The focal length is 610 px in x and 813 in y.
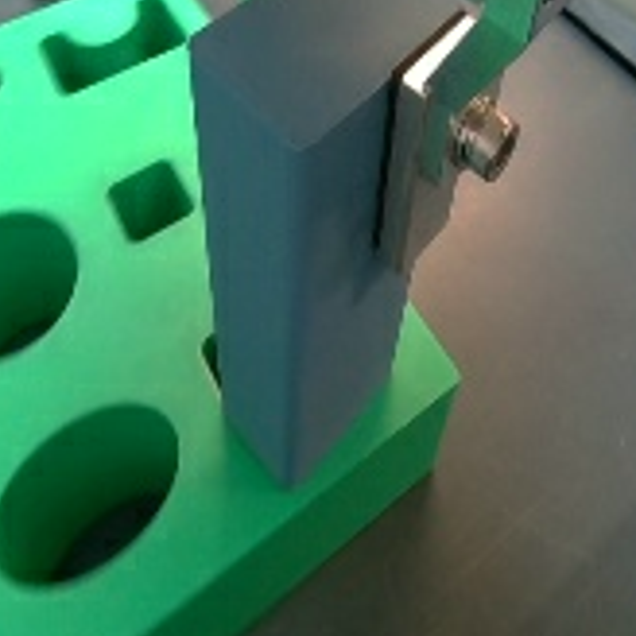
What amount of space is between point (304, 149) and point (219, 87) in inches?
0.80

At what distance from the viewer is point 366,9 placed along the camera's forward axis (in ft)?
0.396

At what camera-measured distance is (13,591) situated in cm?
16.4

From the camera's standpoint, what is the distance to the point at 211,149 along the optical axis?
123 mm

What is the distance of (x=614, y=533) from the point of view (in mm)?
231

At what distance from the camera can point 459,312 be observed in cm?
27.6

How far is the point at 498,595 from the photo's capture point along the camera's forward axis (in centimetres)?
21.9

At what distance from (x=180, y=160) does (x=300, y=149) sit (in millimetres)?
153

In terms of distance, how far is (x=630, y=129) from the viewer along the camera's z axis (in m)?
0.338

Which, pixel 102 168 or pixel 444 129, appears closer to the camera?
pixel 444 129

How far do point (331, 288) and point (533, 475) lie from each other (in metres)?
0.143

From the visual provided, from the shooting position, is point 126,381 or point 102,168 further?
point 102,168

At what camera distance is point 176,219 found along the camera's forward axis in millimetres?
258

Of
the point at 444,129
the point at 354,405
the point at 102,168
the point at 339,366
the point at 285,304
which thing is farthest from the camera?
the point at 102,168

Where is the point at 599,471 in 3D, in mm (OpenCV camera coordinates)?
(111, 45, 242)

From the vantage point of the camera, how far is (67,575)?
0.705 feet

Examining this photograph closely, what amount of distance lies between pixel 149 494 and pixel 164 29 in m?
0.178

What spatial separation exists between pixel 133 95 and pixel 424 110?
0.617 feet

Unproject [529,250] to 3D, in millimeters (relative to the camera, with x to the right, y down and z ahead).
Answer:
(102, -25, 294)

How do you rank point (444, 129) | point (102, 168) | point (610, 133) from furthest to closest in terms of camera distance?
point (610, 133) → point (102, 168) → point (444, 129)

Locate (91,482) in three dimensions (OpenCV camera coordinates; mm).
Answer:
(-79, 43, 210)

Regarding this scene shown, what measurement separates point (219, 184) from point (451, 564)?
0.149 metres

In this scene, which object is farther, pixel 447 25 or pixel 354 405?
pixel 354 405
